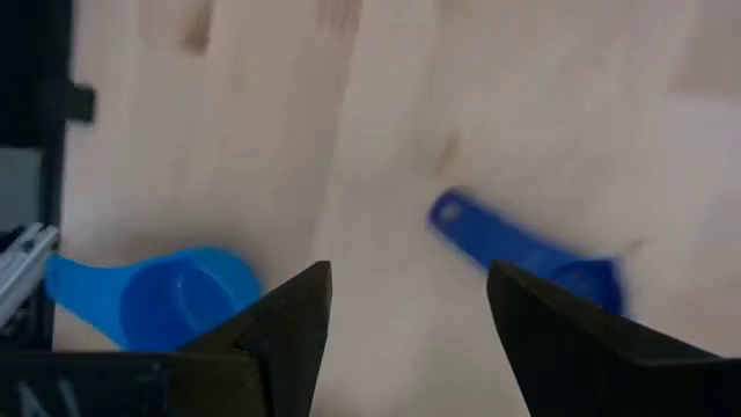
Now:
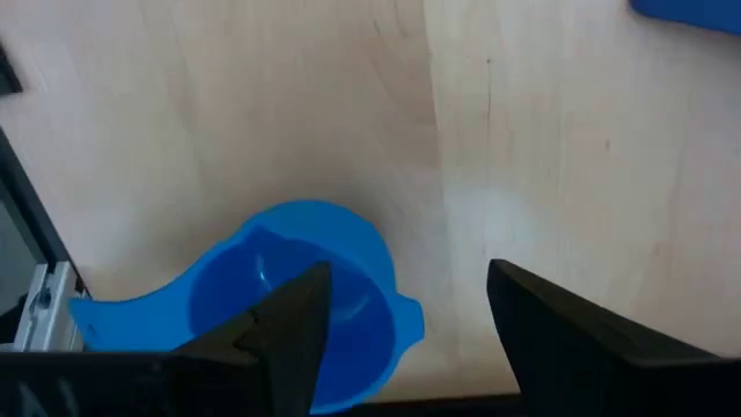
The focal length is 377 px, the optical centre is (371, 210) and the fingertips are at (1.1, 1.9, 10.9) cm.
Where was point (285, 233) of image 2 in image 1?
[203, 265]
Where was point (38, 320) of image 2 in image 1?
[16, 258]
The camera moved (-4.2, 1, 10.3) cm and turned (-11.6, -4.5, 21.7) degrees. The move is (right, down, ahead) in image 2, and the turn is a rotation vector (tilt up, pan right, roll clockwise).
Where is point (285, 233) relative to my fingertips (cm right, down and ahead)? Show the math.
In image 1: (203, 265)
Lens distortion: small
Corrected for the turn = (203, 265) rotated by (11.6, 4.5, -21.7) degrees = (257, 239)
Shift in x = 257 - 285 = -28 px
Pixels from centre = 257 - 371 = -114 px
Depth = (focal length * move right - pixels from centre * move ahead) / shift = (377 * (-4.2) - (-114) * 10.3) / (-28) = (-1583.4 - (-1174.2)) / (-28) = -409.2 / (-28) = 14.6 cm
Right of the camera = (x - centre x) * depth / focal length = (285 - 371) * 14.6 / 377 = -3.3 cm
Down from the camera = (y - centre y) * depth / focal length = (233 - 210) * 14.6 / 377 = 0.9 cm
From the fingertips = (right, down, depth) - fingertips = (-3.3, 0.9, 14.6) - (1.1, 1.9, 10.9) = (-4.4, -1.0, 3.7) cm
Between the fingers? no
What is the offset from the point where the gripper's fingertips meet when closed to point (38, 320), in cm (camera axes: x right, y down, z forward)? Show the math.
In image 1: (16, 258)
Lens distortion: small
Corrected for the turn = (16, 258) rotated by (11.6, 4.5, -21.7) degrees = (103, 293)
Shift in x = 103 - 38 = 65 px
Pixels from centre = 103 - 371 = -268 px
Depth = (focal length * move right - pixels from centre * move ahead) / shift = (377 * (-4.2) - (-268) * 10.3) / 65 = (-1583.4 - (-2760.4)) / 65 = 1177 / 65 = 18.1 cm
Right of the camera ~ -16.2 cm
Down from the camera ~ 5.4 cm
From the fingertips = (right, down, depth) - fingertips = (-16.2, 5.4, 18.1) - (1.1, 1.9, 10.9) = (-17.3, 3.5, 7.2) cm
Between the fingers? no
